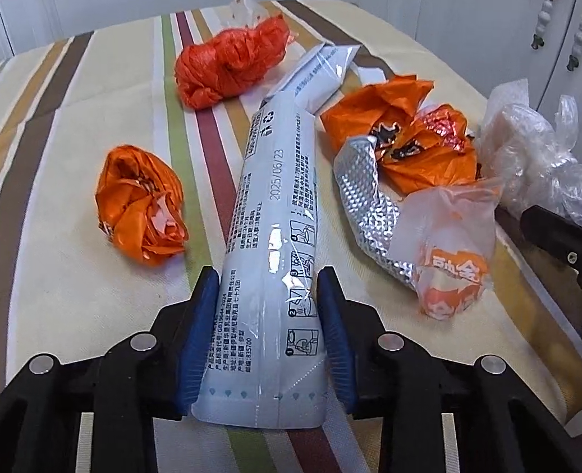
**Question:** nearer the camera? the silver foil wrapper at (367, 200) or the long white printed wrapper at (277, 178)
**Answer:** the long white printed wrapper

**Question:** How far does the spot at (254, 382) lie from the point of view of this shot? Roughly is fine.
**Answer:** 10 cm

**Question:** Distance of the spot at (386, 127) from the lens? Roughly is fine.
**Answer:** 18 cm

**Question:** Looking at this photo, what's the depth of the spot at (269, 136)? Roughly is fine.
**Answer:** 15 cm

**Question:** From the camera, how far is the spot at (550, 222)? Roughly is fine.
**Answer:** 13 cm

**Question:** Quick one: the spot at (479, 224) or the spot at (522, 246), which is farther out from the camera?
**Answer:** the spot at (522, 246)

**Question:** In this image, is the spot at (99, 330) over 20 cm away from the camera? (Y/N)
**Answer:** N

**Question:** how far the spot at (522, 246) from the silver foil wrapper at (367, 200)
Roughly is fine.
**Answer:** 10 cm

